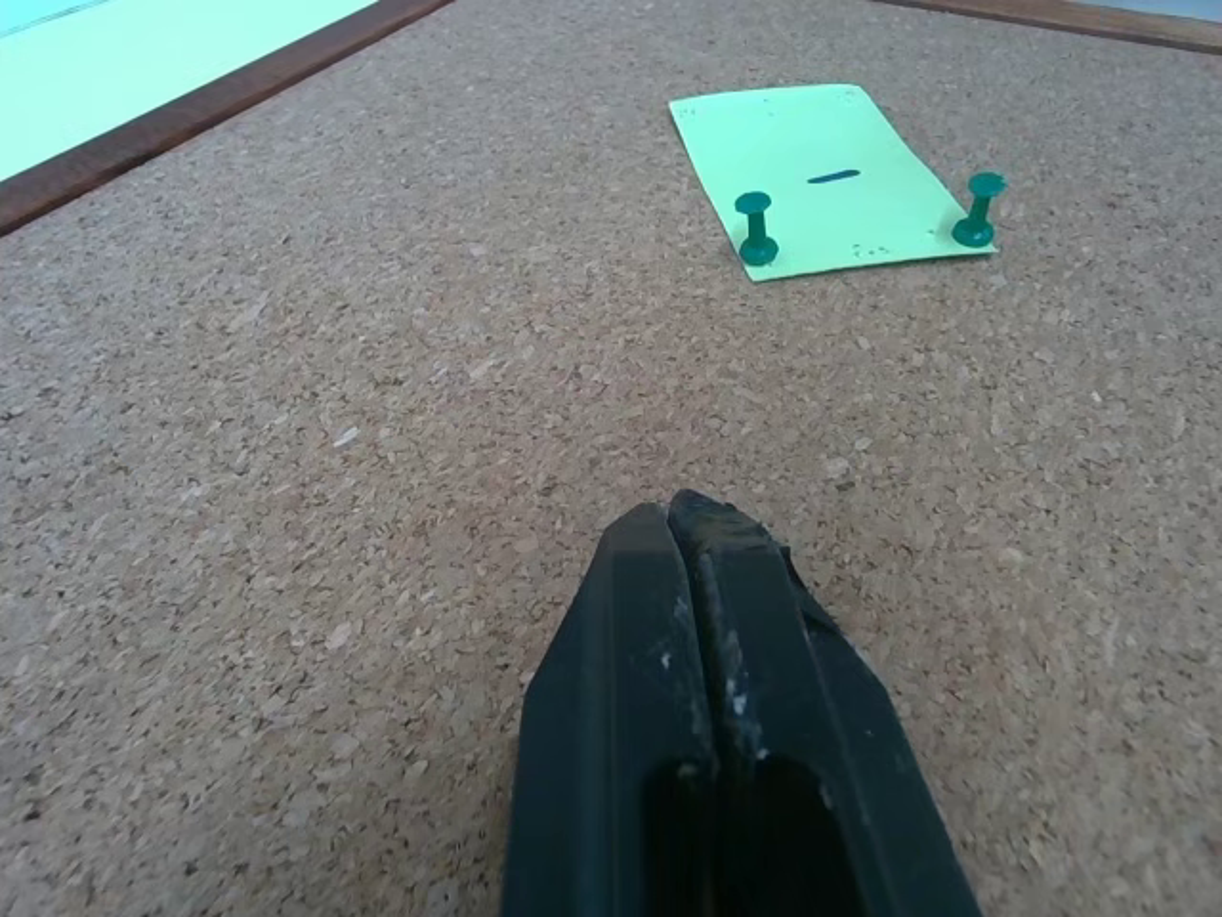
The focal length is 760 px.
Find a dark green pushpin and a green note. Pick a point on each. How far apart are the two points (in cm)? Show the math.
Dark green pushpin: at (974, 230), depth ≈ 15.0 cm
Green note: at (860, 201), depth ≈ 16.4 cm
Gap in the image plane ≈ 2.1 cm
Depth gap = 16.4 − 15.0 = 1.4 cm
Distance = √(gap in the image plane² + depth gap²) = √(2.1² + 1.4²) = 2.5 cm
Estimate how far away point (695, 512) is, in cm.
9.7
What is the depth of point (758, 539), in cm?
8.6
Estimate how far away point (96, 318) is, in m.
0.144
